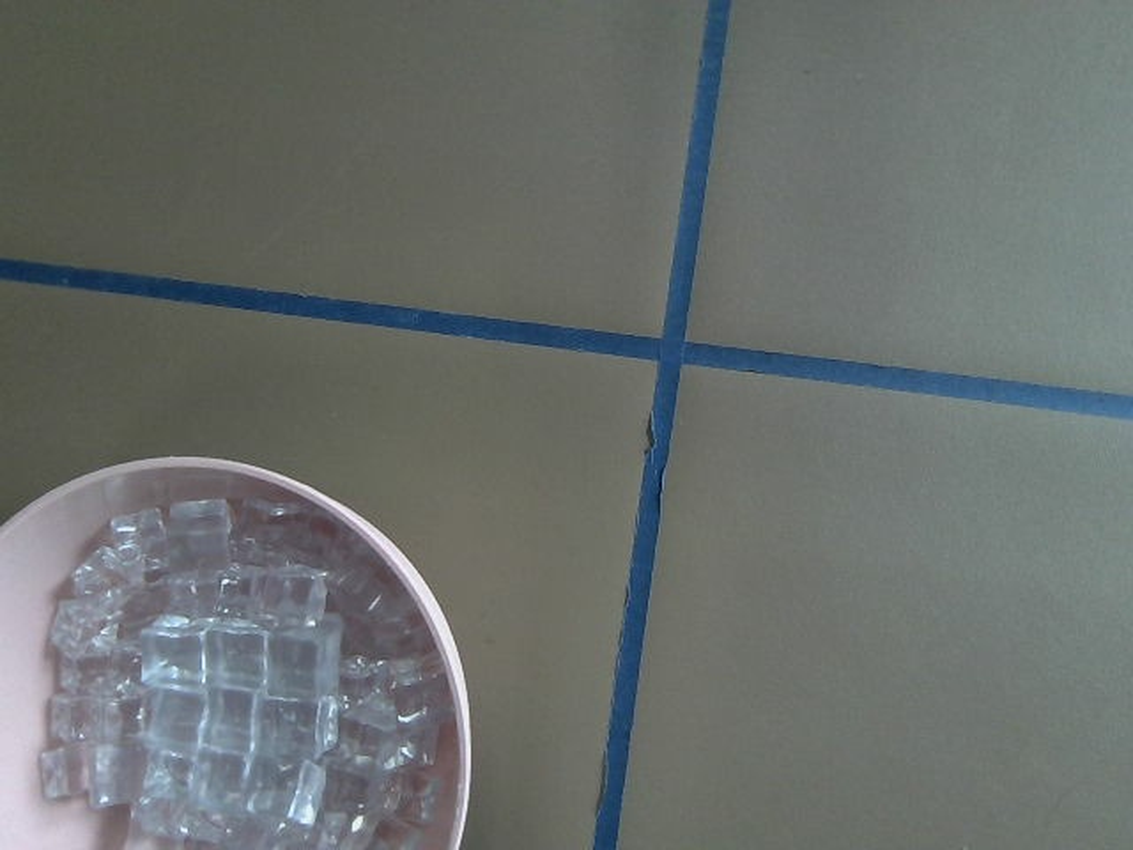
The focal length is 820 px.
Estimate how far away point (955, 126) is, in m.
0.363
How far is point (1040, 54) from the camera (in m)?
0.362
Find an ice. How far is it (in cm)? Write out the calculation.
Location: (61, 765)
Edge pixels: (62, 746), (66, 796)
Size in the image = √((66 − 62)² + (796 − 746)²) = 50 px
Physical size ≈ 1.9 cm
Distance = focal length × physical size / size in the image = 820 × 1.9 / 50 = 31.2 cm
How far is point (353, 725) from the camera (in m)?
0.316
